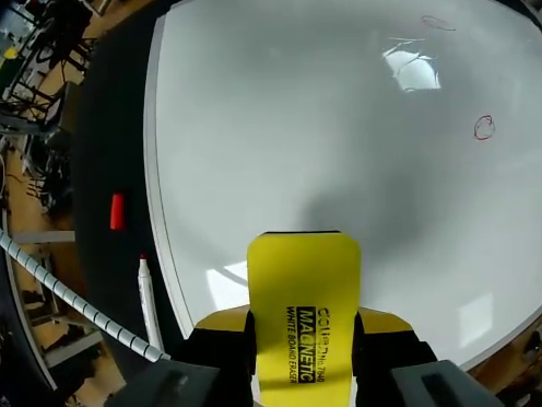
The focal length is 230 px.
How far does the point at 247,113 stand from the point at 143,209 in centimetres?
14.1

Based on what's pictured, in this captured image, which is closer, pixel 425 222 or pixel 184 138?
pixel 425 222

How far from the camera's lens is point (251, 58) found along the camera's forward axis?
20.4cm

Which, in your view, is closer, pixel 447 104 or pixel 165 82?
pixel 447 104

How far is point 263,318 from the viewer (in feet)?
0.286

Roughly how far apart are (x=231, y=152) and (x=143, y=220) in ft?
0.381

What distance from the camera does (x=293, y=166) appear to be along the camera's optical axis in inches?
7.40

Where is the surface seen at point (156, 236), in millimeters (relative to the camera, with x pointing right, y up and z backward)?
(-113, -31, -205)

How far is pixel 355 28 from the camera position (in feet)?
0.622

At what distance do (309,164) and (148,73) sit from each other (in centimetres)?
23.6

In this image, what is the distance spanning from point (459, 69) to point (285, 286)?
0.295m

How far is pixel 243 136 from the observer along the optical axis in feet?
0.647

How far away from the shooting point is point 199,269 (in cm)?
19.5

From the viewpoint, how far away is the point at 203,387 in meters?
0.045

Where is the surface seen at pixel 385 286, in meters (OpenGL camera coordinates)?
(0.095, -0.070, -0.168)

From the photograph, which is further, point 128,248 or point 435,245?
point 128,248

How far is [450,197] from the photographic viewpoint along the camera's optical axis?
0.163 metres

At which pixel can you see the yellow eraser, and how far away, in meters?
(304,325), 0.084 meters
